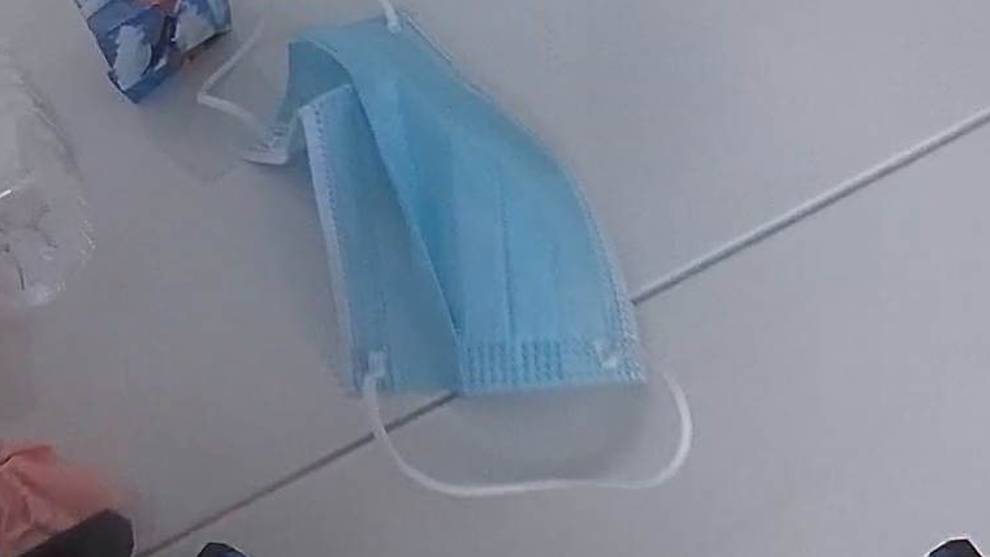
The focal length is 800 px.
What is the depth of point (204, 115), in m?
0.255
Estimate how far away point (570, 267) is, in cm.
19.6
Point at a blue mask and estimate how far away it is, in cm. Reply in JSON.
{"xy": [467, 253], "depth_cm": 18.9}
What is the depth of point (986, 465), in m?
0.188
